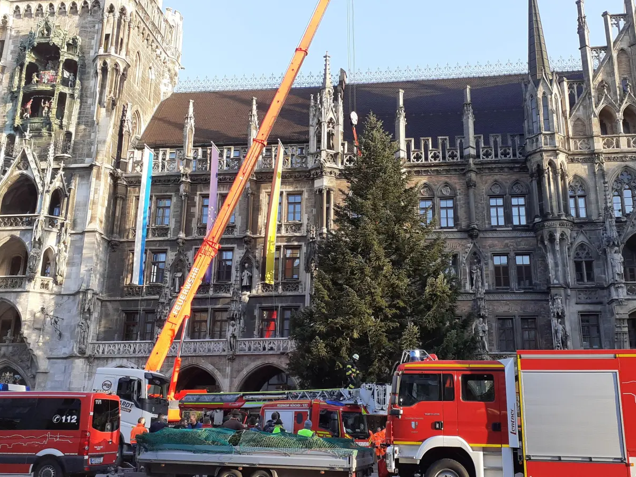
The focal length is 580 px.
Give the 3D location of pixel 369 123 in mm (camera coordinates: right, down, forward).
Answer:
(2253, -5006, 25315)

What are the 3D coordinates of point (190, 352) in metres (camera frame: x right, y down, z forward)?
(-6.28, 5.63, 29.28)

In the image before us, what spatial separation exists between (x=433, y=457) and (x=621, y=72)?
87.9 ft

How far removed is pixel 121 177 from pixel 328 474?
85.0 ft

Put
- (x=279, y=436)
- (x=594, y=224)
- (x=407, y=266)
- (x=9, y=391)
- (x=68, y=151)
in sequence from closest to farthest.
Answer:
(x=279, y=436)
(x=9, y=391)
(x=407, y=266)
(x=594, y=224)
(x=68, y=151)

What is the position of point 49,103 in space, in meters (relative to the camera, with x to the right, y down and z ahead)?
(-15.24, -7.70, 34.28)

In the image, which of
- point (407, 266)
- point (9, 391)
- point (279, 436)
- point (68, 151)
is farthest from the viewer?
point (68, 151)

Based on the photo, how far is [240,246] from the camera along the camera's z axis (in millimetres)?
31619

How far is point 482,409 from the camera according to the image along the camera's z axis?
473 inches

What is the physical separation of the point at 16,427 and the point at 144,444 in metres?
3.59

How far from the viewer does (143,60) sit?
1546 inches

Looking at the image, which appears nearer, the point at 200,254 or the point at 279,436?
the point at 279,436

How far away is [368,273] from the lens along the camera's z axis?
69.3 ft

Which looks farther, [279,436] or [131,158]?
[131,158]

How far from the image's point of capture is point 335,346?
67.7ft

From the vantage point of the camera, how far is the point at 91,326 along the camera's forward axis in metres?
30.5

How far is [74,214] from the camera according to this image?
106 feet

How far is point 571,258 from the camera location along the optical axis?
27810 mm

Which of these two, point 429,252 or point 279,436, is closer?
point 279,436

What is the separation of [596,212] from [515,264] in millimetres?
4729

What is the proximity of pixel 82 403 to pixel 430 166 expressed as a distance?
21947 millimetres

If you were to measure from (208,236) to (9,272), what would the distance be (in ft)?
49.2

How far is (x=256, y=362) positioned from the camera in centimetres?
2848
